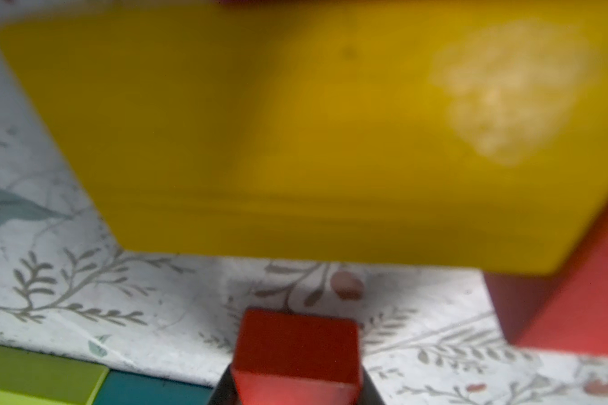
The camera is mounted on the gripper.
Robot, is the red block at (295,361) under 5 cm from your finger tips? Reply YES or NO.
YES

